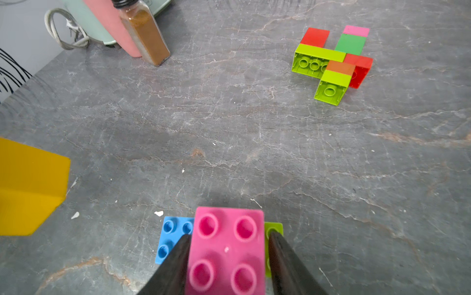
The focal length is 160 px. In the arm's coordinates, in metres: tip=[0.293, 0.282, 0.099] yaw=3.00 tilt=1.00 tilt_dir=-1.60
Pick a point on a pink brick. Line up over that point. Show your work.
Pink brick: pixel (227, 250)
Going straight down, the gripper lands at: (231, 240)
Gap right in the picture ≈ 0.004 m
Gap up in the picture ≈ -0.005 m
Picture right, in the arm's axes = (cos(yaw), sin(yaw)) = (cos(3.00), sin(3.00)) = (-0.990, 0.141)
Picture up, in the arm's axes = (-sin(yaw), cos(yaw)) = (-0.141, -0.990)
Move = gap right × picture right + gap up × picture up = 0.004 × (-0.990, 0.141) + (-0.005) × (-0.141, -0.990) = (-0.003, 0.006) m
Goal = tip + move = (0.293, 0.282) + (-0.003, 0.006) = (0.290, 0.288) m
Length of the move = √((-0.003)² + 0.006²) = 0.007 m
Lined up before the move (within 0.02 m)? 0.007 < 0.02, so yes
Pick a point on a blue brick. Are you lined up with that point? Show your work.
Blue brick: pixel (169, 237)
Going straight down, the gripper lands at: (231, 240)
Gap right in the picture ≈ -0.052 m
Gap up in the picture ≈ 0.003 m
Picture right, in the arm's axes = (cos(yaw), sin(yaw)) = (cos(3.00), sin(3.00)) = (-0.990, 0.141)
Picture up, in the arm's axes = (-sin(yaw), cos(yaw)) = (-0.141, -0.990)
Move = gap right × picture right + gap up × picture up = -0.052 × (-0.990, 0.141) + 0.003 × (-0.141, -0.990) = (0.051, -0.010) m
Goal = tip + move = (0.293, 0.282) + (0.051, -0.010) = (0.344, 0.272) m
Length of the move = √(0.051² + (-0.010)²) = 0.052 m
Lined up (within 0.02 m)? 0.052 ≥ 0.02, so no
